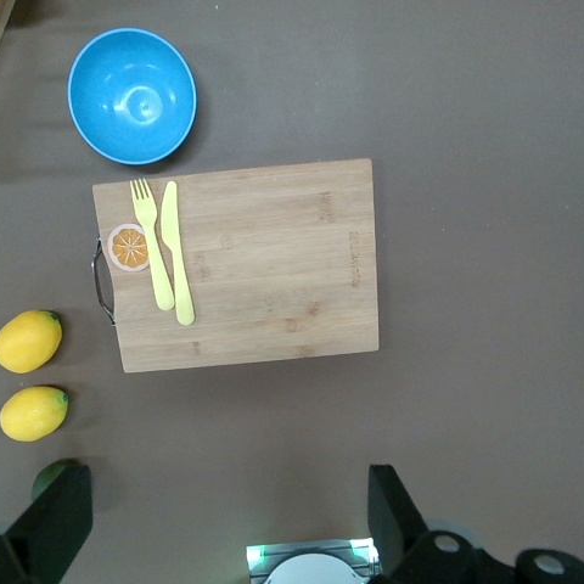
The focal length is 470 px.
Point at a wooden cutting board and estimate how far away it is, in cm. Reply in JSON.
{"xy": [279, 237], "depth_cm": 56.7}
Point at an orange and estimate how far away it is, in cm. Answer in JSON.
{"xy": [128, 250], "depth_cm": 56.5}
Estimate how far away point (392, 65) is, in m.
0.54
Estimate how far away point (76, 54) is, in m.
0.53
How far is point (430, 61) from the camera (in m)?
0.54
